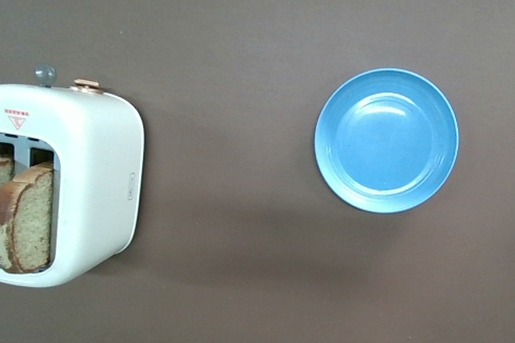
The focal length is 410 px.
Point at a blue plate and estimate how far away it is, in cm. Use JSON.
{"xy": [387, 129], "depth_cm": 58.1}
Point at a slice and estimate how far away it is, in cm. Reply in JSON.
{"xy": [22, 208], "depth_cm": 39.6}
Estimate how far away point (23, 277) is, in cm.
45.5
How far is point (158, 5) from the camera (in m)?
0.553
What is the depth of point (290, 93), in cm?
57.6
